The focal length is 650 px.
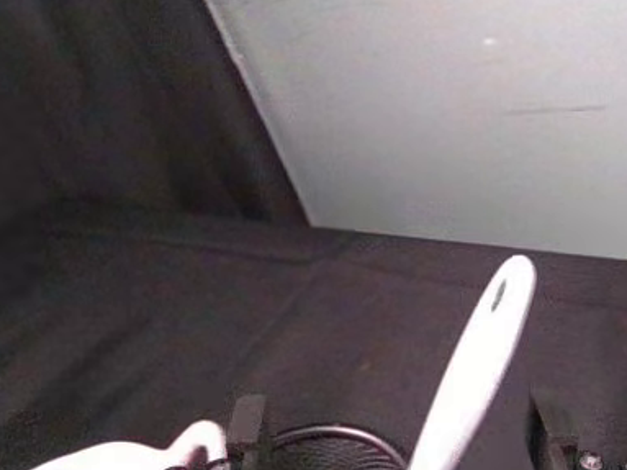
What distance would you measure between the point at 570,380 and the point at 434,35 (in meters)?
0.498

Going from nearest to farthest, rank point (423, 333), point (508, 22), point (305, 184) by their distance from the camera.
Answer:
point (423, 333) < point (508, 22) < point (305, 184)

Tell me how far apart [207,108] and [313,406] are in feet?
2.137

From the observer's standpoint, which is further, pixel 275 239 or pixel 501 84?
pixel 501 84

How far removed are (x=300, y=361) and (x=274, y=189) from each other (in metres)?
0.611

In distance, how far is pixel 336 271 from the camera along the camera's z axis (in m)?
0.497

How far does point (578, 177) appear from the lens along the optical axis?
72.9 cm

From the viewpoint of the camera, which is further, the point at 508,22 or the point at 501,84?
the point at 501,84

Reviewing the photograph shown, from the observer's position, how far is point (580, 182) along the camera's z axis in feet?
2.404

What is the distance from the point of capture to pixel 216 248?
60.5 centimetres

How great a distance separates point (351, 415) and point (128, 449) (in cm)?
12.3

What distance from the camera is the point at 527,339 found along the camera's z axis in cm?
36.7

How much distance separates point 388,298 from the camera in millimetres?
446

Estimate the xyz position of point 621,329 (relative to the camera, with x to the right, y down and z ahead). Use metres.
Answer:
(0.167, 0.052, 0.344)

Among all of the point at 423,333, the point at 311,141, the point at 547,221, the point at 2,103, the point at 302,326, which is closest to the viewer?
the point at 423,333

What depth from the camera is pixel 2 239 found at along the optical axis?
87.1cm

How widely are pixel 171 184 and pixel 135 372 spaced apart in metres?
0.550

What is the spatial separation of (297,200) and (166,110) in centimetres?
25.0

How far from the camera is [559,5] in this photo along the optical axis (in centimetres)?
61.6

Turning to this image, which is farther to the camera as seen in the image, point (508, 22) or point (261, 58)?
point (261, 58)

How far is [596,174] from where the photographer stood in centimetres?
71.3

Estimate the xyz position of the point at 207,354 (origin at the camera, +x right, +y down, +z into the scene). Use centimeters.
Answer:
(-7.6, 8.6, 48.2)

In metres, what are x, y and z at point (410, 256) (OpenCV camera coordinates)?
(0.071, 0.015, 0.474)
